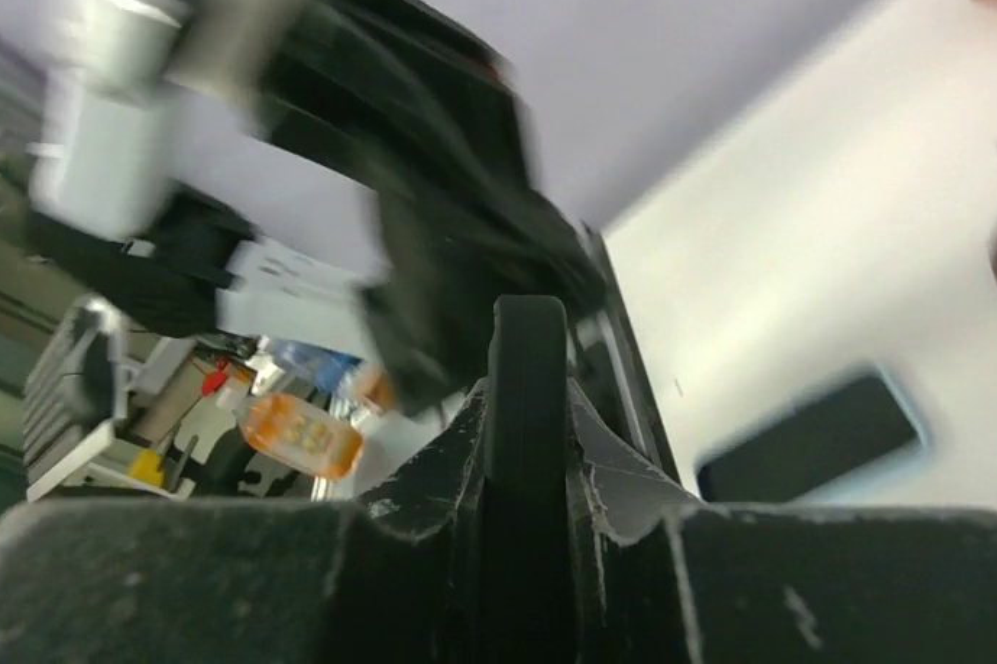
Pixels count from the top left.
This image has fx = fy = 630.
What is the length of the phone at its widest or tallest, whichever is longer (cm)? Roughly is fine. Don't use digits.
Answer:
fifteen centimetres
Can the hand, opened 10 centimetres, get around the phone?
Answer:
yes
